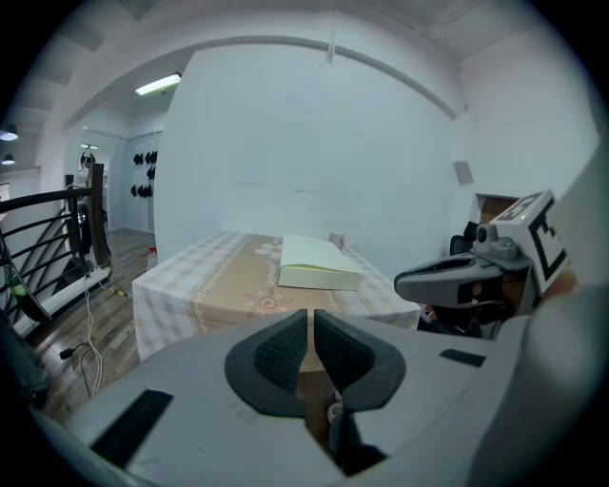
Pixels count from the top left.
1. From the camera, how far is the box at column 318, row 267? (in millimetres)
The camera is 371 mm from the box at column 318, row 267.
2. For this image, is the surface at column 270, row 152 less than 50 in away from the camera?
Yep
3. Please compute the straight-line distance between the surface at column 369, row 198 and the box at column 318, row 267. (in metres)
That's roughly 0.681 m.
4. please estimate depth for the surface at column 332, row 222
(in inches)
Approximately 33.5 in.
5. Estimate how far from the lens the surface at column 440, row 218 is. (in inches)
The depth is 36.9 in.
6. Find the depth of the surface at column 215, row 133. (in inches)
The depth is 24.9 in.
